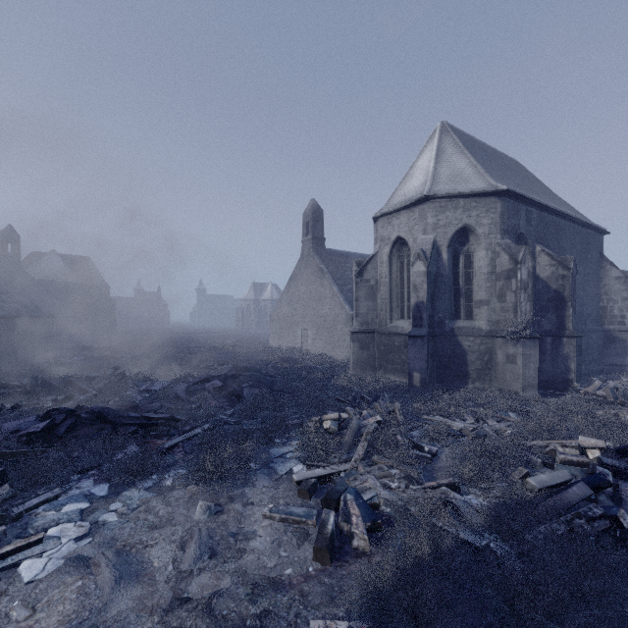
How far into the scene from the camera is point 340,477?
5.31 m

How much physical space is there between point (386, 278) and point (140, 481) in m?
11.4

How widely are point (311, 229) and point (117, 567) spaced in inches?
981

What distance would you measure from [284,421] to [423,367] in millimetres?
5665

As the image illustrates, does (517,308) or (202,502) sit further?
(517,308)

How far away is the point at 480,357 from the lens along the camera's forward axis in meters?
11.7

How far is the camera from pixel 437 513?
4.16 metres

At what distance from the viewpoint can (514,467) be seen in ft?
18.6

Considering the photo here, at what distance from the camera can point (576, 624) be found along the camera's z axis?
251cm

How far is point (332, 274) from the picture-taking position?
24.6 metres

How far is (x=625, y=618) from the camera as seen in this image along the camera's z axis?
8.81 ft

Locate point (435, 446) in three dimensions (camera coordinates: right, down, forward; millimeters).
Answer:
(2709, 2972, 7020)

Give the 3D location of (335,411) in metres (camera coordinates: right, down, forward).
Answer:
(0.58, 2.69, 8.65)

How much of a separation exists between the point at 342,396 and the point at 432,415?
2.67m

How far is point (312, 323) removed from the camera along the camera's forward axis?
25.6 metres

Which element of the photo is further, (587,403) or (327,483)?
(587,403)

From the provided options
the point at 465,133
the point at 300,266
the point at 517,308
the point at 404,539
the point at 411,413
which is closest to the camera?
the point at 404,539

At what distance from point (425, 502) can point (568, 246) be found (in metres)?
15.7

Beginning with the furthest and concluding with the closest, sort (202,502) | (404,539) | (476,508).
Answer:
(202,502) > (476,508) > (404,539)

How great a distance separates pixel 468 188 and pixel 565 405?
812 centimetres

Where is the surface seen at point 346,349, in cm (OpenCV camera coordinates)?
(219, 239, 2092)

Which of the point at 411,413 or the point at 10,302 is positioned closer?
the point at 411,413

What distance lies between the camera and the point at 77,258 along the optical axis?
159 ft
